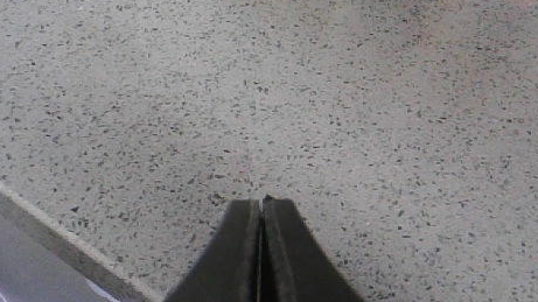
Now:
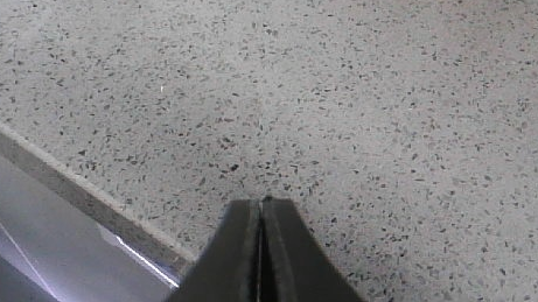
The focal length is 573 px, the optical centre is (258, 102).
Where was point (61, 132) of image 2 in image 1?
[54, 189]
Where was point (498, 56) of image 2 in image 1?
[481, 114]
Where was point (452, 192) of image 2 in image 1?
[437, 249]
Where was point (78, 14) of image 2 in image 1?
[75, 72]
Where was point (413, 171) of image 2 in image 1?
[400, 228]
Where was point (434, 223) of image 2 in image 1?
[420, 280]
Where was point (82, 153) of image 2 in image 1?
[74, 210]
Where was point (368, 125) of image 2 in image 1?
[355, 181]
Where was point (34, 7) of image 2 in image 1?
[32, 65]
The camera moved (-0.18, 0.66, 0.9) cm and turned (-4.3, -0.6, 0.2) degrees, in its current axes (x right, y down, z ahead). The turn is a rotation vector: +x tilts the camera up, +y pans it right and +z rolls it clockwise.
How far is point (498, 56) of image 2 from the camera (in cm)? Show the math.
Same point in image 1: (481, 114)
Lens distortion: small
With the camera's turn undone = (481, 114) rotated by (4.3, 0.6, -0.2) degrees = (488, 70)
Disparity in y = 70 - 56 = 14 px
Pixels from centre = 70 - 102 = -32 px
Depth = (focal length * move down - pixels from centre * move ahead) / disparity = (573 * 0.66 - (-32) * 0.9) / 14 = (378.18 - (-28.8)) / 14 = 406.98 / 14 = 29.1 cm
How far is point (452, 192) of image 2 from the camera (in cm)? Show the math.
Same point in image 1: (437, 249)
Lens distortion: small
With the camera's turn undone = (437, 249) rotated by (4.3, 0.6, -0.2) degrees = (441, 204)
Disparity in y = 204 - 192 = 12 px
Pixels from centre = 204 - 102 = 102 px
Depth = (focal length * move down - pixels from centre * move ahead) / disparity = (573 * 0.66 - 102 * 0.9) / 12 = (378.18 - 91.8) / 12 = 286.38 / 12 = 23.9 cm
